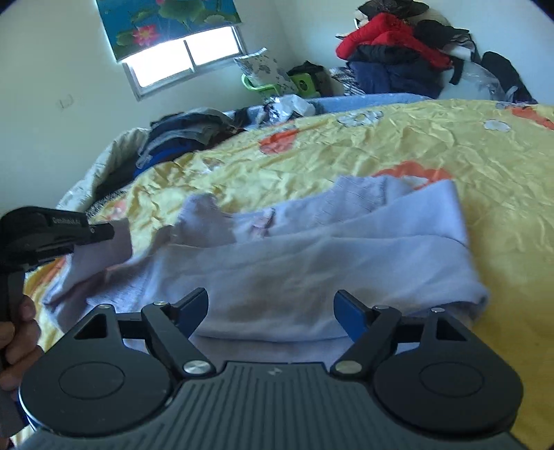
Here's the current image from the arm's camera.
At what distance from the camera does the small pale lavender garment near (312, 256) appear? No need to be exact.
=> 21 centimetres.
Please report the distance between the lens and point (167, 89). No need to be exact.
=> 179 centimetres.
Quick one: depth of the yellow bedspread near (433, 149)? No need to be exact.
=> 30 centimetres.
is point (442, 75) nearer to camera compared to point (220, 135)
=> No.
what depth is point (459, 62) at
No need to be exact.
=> 97 centimetres.
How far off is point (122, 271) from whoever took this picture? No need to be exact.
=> 26 centimetres.
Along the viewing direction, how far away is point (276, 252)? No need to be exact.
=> 23 centimetres.
